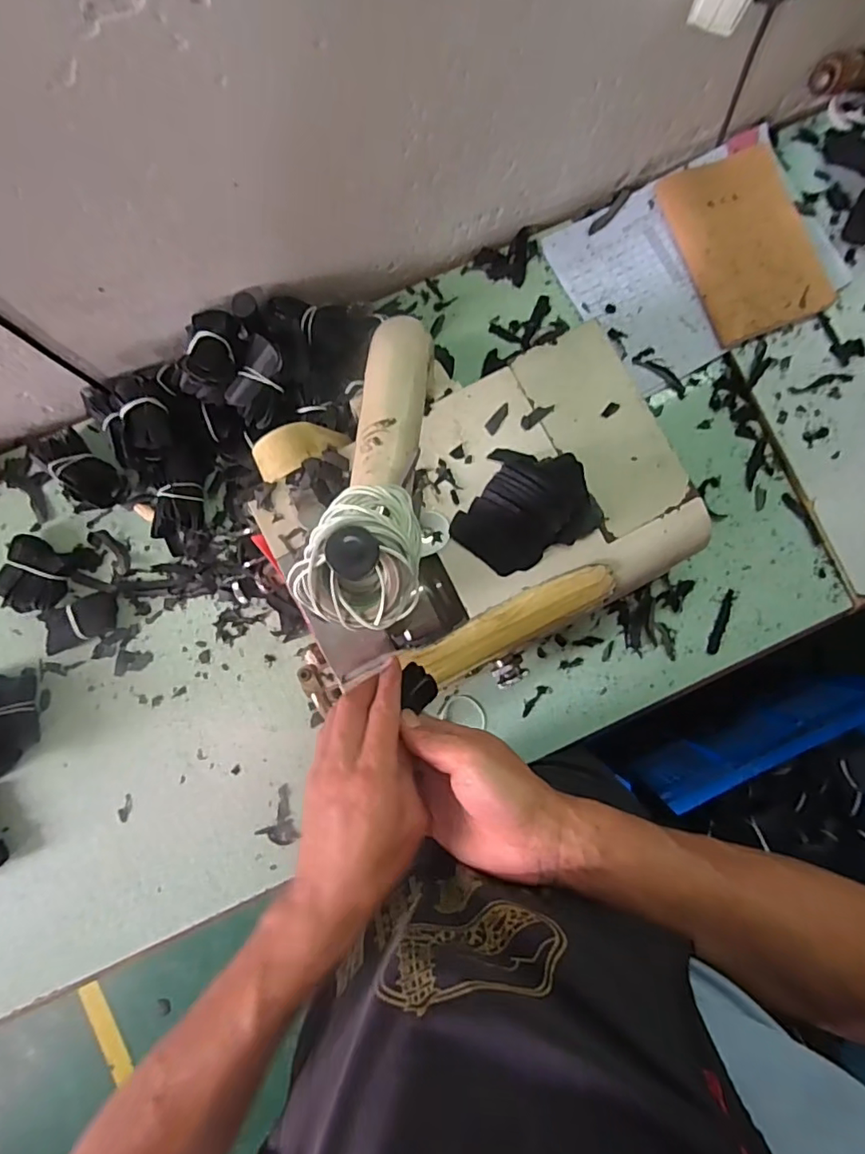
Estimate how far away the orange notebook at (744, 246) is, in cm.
61.3
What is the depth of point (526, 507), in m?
0.435
